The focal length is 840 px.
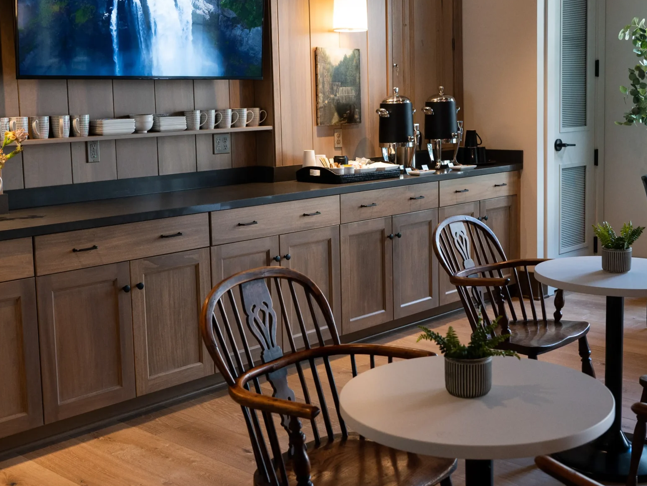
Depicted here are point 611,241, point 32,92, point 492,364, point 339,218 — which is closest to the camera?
point 492,364

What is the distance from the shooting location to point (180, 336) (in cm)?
389

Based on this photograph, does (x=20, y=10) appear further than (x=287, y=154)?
No

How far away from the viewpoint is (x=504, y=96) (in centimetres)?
572

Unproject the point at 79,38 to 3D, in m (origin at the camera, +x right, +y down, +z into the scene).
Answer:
(-1.11, -0.93, 3.80)

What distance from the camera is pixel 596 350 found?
4486 mm

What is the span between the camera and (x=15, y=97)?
12.3ft

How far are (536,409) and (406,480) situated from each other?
1.37 feet

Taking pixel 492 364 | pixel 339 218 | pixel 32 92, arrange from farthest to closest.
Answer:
pixel 339 218 > pixel 32 92 > pixel 492 364

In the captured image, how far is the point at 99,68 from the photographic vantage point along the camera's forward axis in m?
3.90

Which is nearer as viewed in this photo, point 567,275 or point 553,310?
point 567,275

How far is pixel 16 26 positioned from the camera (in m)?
3.57

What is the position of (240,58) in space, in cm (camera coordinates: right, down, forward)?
(-45, -100, 451)

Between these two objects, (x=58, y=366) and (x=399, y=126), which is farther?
(x=399, y=126)

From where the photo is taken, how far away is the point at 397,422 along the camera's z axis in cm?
180

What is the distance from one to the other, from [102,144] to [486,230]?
189cm

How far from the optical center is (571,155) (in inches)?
234

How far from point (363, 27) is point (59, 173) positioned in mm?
2029

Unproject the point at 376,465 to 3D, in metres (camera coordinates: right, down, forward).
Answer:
(0.14, 0.57, 2.18)

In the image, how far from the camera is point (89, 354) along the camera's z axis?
3577 millimetres

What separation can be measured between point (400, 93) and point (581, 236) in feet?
5.86

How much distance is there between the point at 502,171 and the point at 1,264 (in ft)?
11.0

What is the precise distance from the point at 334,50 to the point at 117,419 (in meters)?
2.49
